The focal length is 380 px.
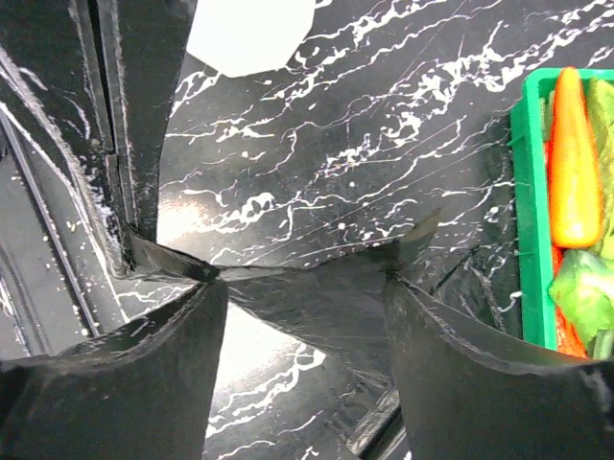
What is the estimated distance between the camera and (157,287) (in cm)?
40.9

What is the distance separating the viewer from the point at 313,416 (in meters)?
0.395

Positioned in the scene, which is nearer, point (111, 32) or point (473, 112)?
point (111, 32)

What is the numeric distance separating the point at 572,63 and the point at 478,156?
16.7cm

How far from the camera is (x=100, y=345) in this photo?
8.0 centimetres

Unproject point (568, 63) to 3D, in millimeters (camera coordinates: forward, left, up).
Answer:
(443, -308, 204)

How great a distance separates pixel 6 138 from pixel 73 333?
23.7 cm

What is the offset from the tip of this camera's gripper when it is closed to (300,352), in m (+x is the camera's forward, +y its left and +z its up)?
(0.254, 0.009, -0.107)

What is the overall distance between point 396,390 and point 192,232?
0.279 metres

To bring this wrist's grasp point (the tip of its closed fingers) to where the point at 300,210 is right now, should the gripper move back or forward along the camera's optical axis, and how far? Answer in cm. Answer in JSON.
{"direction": "forward", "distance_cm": 27.2}

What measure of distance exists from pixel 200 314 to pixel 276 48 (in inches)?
16.07

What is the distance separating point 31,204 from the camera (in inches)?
16.44

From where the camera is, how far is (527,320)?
39.3 cm

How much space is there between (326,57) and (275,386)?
37.9cm

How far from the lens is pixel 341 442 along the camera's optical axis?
0.392m

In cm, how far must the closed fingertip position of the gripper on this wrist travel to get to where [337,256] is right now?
26.8

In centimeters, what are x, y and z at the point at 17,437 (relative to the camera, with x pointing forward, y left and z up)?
(4.6, 3.6, -2.5)

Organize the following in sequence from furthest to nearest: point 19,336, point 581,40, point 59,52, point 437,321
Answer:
point 581,40, point 19,336, point 437,321, point 59,52

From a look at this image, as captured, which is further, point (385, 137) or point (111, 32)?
point (385, 137)

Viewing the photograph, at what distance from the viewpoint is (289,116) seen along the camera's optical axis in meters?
0.433

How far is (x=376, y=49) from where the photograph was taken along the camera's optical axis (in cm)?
44.4

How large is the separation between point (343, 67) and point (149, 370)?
0.434 m

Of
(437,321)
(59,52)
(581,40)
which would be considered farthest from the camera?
(581,40)

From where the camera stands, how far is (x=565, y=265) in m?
0.354

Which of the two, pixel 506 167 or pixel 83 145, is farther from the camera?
pixel 506 167

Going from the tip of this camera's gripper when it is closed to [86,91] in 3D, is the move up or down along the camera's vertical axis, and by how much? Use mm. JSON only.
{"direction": "up", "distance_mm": 49}

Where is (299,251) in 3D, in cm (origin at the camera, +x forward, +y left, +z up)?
(41.6, 1.2, -1.9)
